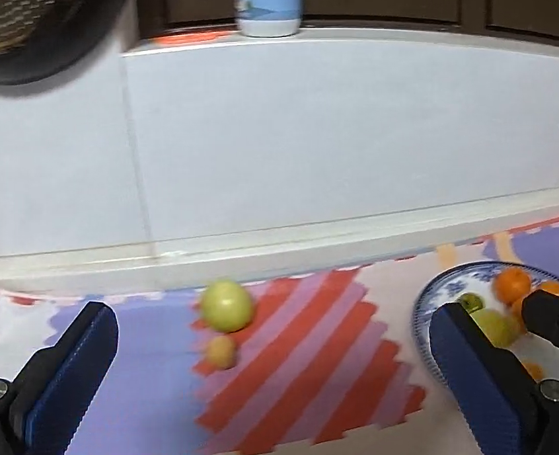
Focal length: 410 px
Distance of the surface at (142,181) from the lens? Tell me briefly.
Somewhere near 357 mm.
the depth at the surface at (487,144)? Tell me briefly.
The camera is 413 mm from the surface at (487,144).
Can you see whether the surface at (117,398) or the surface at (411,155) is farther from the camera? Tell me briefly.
The surface at (411,155).
